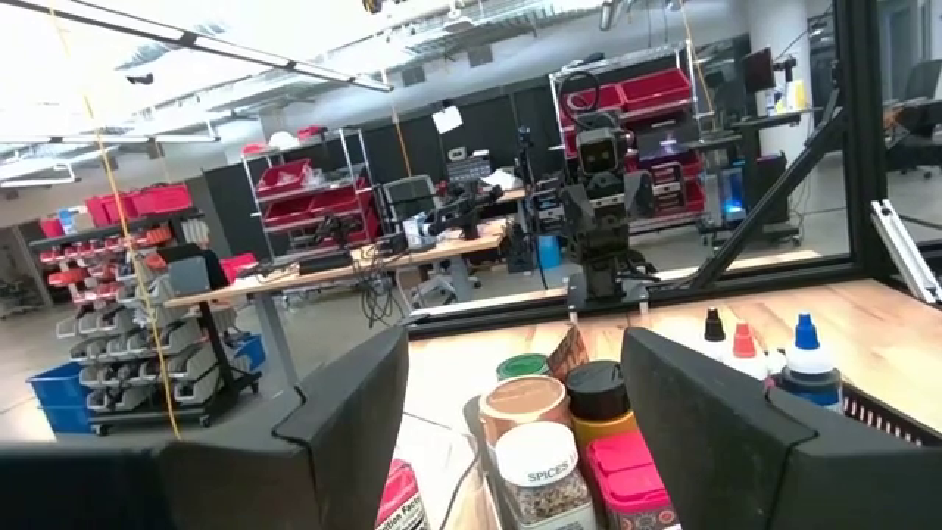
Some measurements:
(1) find the forward offset of the red cap located at (744, 345) from the fingertips along the gripper's axis
Use millimeters.
Solution: 199
(2) how do i move the hand so it points straight at the small bottle located at (810, 374), left/right and up/down
Use millimeters. Use signs: + is right and down.
Solution: +217, +121
(3) Tell me whether the red cap located at (744, 345) is left or right of the end effector.
Solution: right
